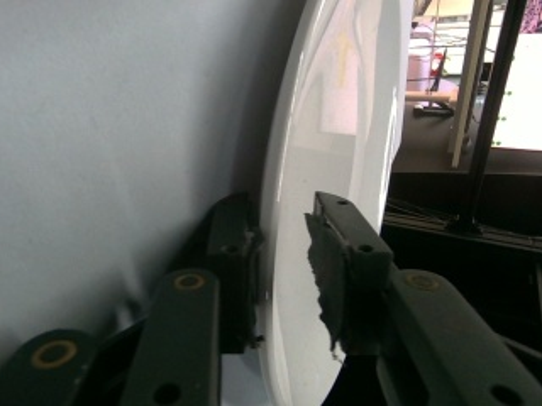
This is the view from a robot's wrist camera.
Query: Please tell me the depth of the point at column 90, row 54 as seen from the camera.
Result: The depth of the point at column 90, row 54 is 6.4 cm.
Query: Which is further off, the point at column 541, row 208 or the point at column 187, row 61?
Result: Seen from the camera, of the point at column 541, row 208 and the point at column 187, row 61 the further one is the point at column 541, row 208.
Query: Which one is more in the foreground, the point at column 327, row 105 or the point at column 475, row 56?
Result: Comparing how far the point at column 327, row 105 and the point at column 475, row 56 are from the camera, the nearer is the point at column 327, row 105.
Query: Is the point at column 307, row 136 less than 7.9 cm out from the lens? Write 1 for yes and 0 for no.
Result: 0
Query: From the viewpoint of this shot, is the point at column 183, row 171 under 20 cm away? Write 1 for yes and 0 for no.
Result: 1
